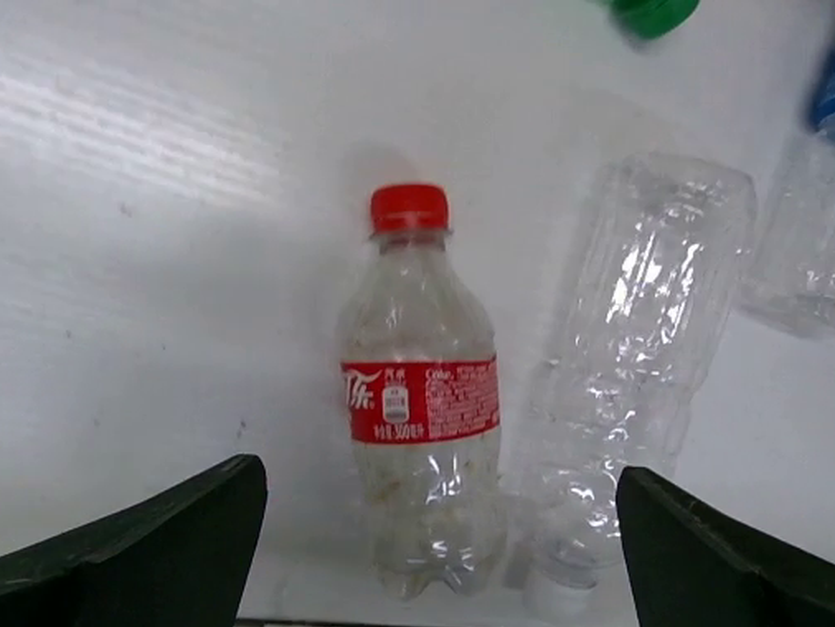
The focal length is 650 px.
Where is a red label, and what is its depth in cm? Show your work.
Position in the image: (403, 403)
Endpoints: (348, 404), (496, 399)
Size in pixels = √((496 - 348)² + (404 - 399)²) = 148 px
Real size ≈ 5.6 cm
Depth = focal length · real size / size in pixels = 650 · 5.6 / 148 = 24.6 cm
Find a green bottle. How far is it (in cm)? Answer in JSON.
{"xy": [652, 23], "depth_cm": 26.3}
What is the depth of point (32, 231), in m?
0.22
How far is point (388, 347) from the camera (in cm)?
23.4
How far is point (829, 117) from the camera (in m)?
0.31
